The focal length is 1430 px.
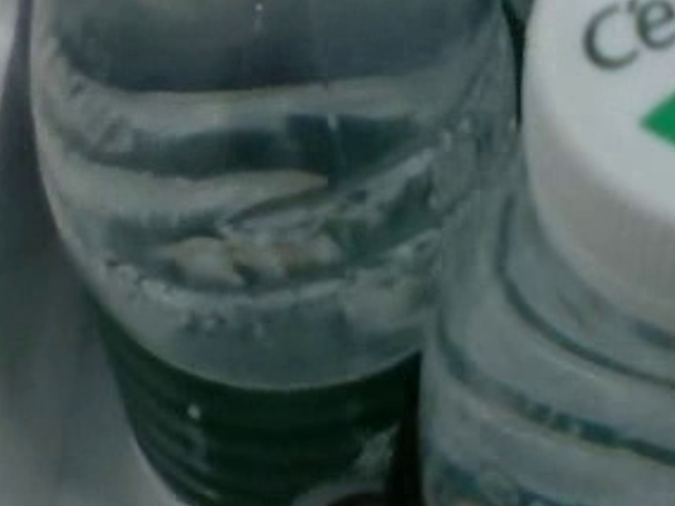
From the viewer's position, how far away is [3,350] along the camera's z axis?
0.784ft

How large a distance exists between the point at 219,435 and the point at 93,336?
10.6 cm

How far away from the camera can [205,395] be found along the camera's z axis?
186mm

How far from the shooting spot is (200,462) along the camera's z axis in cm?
20.6

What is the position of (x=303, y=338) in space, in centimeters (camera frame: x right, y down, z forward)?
(-0.4, 1.0, 17.3)

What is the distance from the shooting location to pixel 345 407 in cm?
18.6

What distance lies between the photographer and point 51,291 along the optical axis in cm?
26.5

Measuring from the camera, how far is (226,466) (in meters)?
0.204

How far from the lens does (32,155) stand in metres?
0.248

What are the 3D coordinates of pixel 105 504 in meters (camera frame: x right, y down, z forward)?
(-0.044, 0.049, 0.279)

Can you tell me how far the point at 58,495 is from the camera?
0.280 meters

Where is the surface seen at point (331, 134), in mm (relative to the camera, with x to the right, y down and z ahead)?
(-1, -13, 153)

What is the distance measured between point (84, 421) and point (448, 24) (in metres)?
0.156

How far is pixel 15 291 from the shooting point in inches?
9.56
